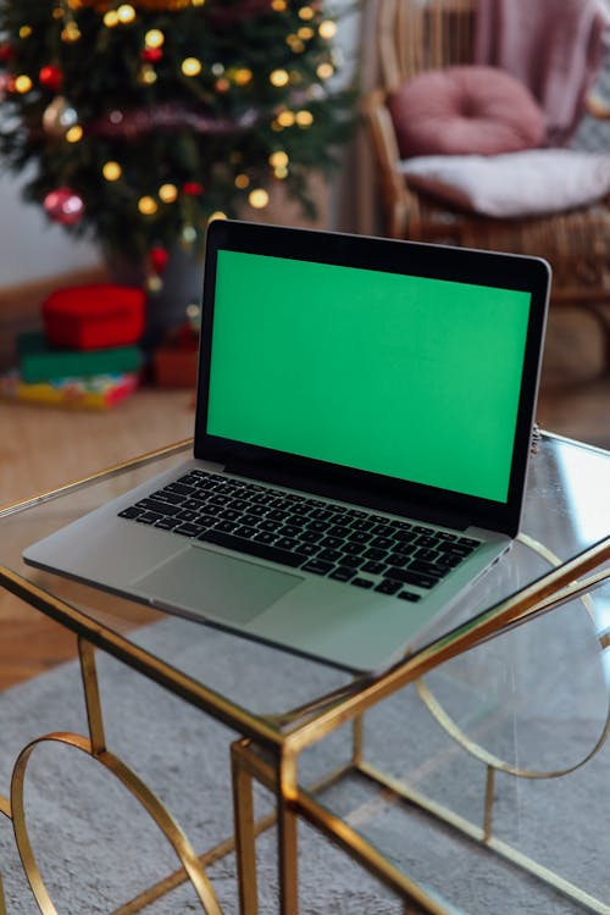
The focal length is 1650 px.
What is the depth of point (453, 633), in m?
1.19
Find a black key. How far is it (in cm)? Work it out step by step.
Pixel: (253, 548)
Endpoints: (201, 534), (301, 561)
Size in the image = √((301 − 201)² + (561 − 534)²) = 104 px
Physical size ≈ 7.9 cm
Distance from the camera = focal length × physical size / size in the image = 1650 × 7.9 / 104 = 125.3 cm
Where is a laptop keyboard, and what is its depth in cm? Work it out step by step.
Pixel: (305, 533)
Endpoints: (125, 509), (456, 565)
Size in the image = √((456 − 125)² + (565 − 509)²) = 336 px
Physical size ≈ 25.8 cm
Distance from the camera = focal length × physical size / size in the image = 1650 × 25.8 / 336 = 126.7 cm
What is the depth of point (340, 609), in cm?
119.0
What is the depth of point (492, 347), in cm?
124.3
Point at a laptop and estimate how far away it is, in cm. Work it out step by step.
Pixel: (334, 447)
Endpoints: (184, 615), (506, 256)
Size in the image = √((506 − 184)² + (615 − 256)²) = 482 px
Physical size ≈ 37.3 cm
Distance from the camera = focal length × physical size / size in the image = 1650 × 37.3 / 482 = 127.7 cm
